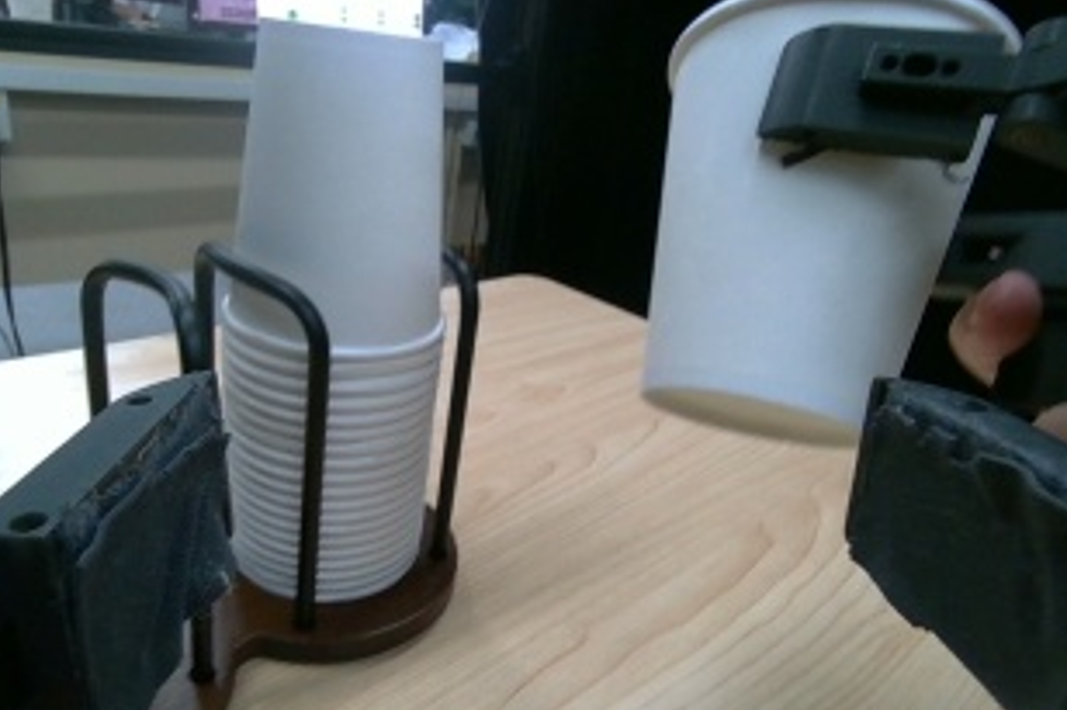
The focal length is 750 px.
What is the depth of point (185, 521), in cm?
8.7
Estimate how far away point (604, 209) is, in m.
1.53
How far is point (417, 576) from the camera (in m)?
0.28
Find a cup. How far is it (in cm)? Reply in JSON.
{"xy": [801, 244], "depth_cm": 15.8}
